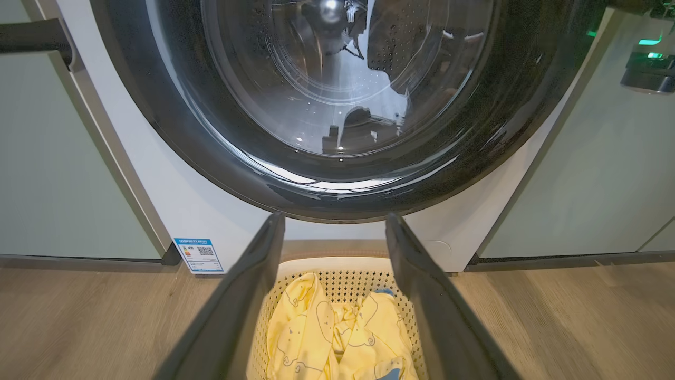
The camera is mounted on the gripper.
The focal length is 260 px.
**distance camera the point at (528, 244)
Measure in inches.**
20.2

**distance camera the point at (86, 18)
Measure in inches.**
9.7

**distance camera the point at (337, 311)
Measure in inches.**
18.6

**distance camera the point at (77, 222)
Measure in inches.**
17.1

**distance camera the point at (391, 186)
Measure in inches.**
14.0

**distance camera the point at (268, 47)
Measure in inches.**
11.4

